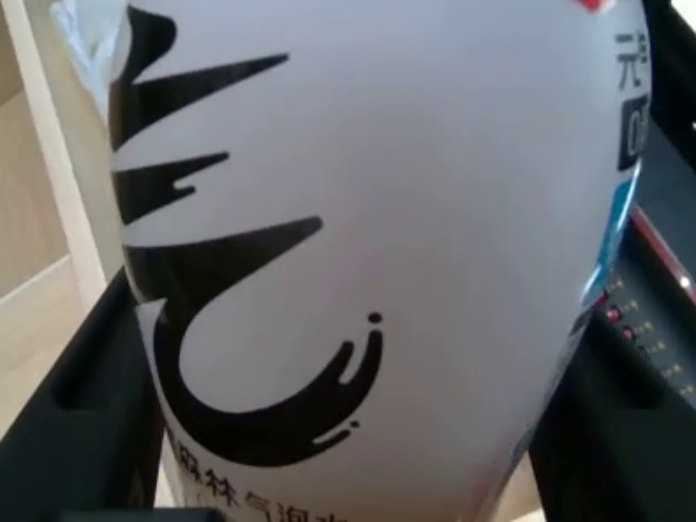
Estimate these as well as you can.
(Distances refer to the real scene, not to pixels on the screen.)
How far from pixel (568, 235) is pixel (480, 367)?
About 19 millimeters, straight-line.
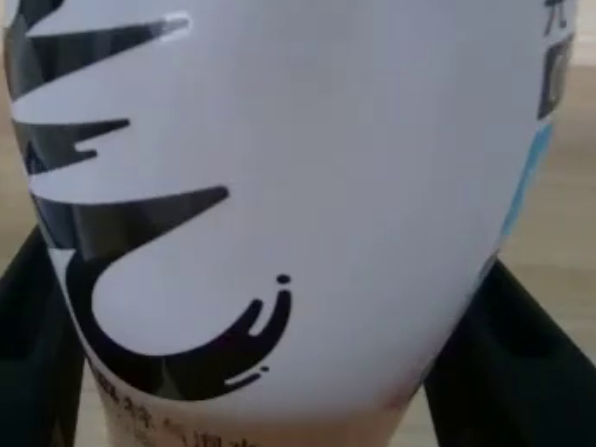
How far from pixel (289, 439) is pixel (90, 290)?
About 35 millimeters, straight-line.
